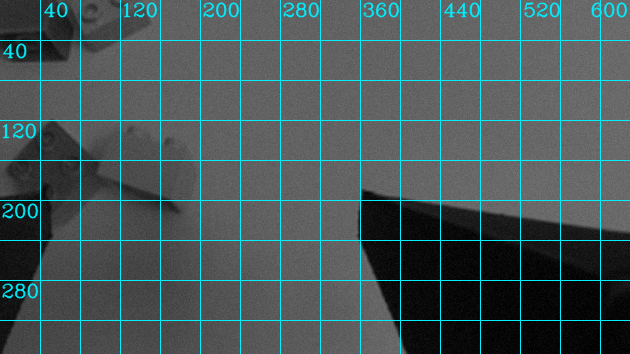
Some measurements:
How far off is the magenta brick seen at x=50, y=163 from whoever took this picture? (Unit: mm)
187 mm

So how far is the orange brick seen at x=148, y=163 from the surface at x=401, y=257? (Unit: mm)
115 mm

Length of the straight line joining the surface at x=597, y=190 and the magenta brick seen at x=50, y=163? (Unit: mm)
257 mm

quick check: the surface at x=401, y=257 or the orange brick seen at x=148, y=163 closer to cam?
the surface at x=401, y=257

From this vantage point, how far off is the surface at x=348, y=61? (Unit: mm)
232 mm

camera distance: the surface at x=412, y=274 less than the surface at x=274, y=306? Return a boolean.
true

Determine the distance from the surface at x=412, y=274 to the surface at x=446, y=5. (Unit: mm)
191 mm

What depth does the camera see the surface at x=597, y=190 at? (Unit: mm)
231 mm

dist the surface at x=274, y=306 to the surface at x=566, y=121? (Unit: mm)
167 mm

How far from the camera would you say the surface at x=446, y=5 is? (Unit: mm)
245 mm

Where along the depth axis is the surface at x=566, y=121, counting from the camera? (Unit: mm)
238 mm

